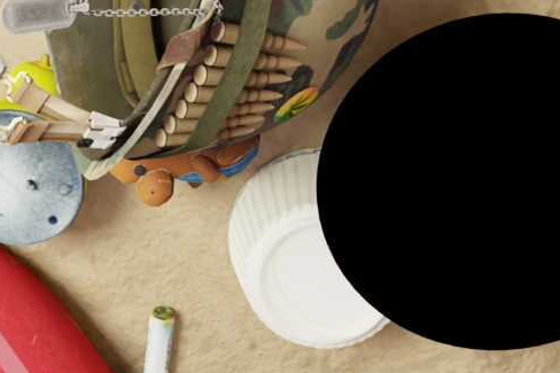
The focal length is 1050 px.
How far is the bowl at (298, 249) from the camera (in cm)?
60.6
